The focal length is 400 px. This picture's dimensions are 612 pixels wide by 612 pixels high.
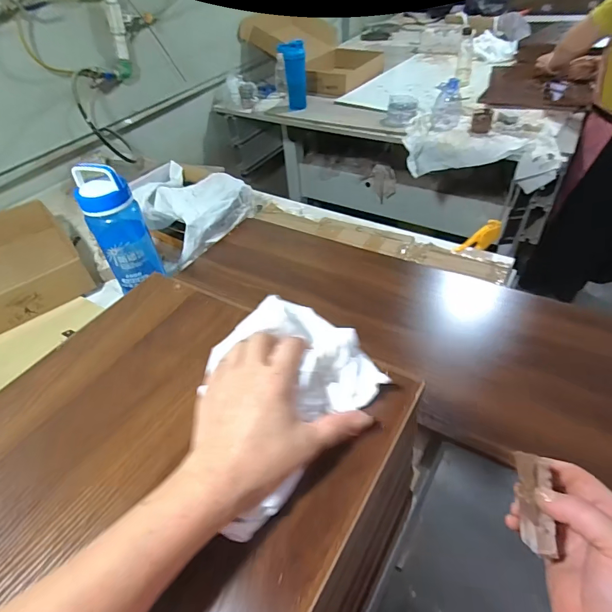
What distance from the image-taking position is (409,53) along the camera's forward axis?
6.939ft

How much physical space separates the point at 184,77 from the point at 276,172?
0.73 meters

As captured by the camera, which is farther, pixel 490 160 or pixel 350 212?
pixel 350 212

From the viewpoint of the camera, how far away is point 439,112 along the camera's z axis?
55.54 inches

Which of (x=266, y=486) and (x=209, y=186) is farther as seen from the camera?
(x=209, y=186)

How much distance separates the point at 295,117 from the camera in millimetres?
1607

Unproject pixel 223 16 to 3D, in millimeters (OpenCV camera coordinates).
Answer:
(-331, -1159, 1617)

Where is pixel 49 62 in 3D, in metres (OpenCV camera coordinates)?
(-0.754, -0.716, 1.187)

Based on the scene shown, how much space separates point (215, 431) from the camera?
0.926 ft

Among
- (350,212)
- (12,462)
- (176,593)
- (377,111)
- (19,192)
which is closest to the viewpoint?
(176,593)

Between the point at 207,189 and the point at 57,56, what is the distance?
0.70m

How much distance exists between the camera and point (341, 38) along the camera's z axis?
235.8 centimetres

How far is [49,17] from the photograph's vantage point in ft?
3.75

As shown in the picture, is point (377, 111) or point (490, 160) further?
point (377, 111)

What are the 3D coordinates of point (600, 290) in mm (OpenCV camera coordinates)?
(1258, -65, 1720)

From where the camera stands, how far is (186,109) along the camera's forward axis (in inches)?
63.66

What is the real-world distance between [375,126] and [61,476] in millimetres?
1432

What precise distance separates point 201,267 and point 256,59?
4.460 feet

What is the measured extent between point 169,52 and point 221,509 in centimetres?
165.2

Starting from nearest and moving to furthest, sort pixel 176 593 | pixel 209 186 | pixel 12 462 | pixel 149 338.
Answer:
pixel 176 593, pixel 12 462, pixel 149 338, pixel 209 186

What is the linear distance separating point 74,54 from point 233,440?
4.782 feet

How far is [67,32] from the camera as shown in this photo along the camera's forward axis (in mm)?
1199

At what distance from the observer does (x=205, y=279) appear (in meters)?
0.90
